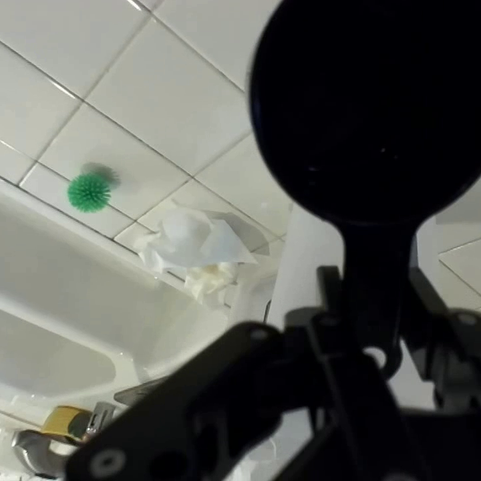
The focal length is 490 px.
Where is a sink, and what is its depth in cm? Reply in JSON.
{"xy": [9, 241], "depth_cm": 74.8}
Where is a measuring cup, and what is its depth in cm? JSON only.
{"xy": [382, 113], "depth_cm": 14.9}
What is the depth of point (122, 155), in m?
0.45
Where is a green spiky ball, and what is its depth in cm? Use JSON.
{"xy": [89, 192], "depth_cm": 45.6}
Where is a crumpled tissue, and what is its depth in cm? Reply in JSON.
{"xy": [192, 236], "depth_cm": 48.6}
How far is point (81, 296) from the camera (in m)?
0.85
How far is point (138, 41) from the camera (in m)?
0.35
